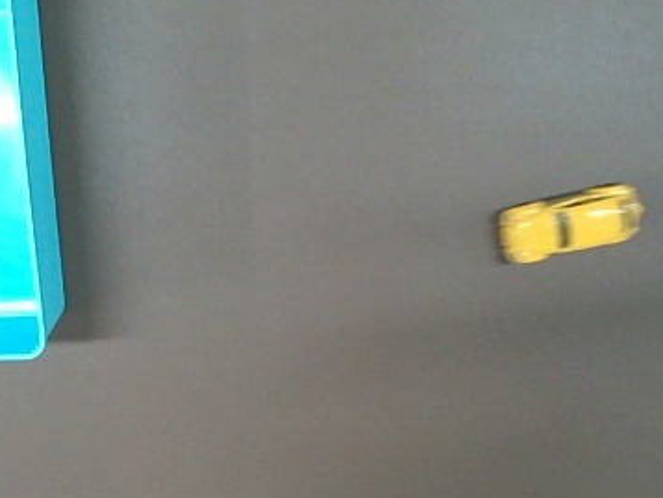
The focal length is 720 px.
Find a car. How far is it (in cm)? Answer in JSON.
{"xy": [599, 215], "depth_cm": 56.3}
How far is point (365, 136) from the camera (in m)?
0.58
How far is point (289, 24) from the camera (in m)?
0.56
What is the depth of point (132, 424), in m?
0.64
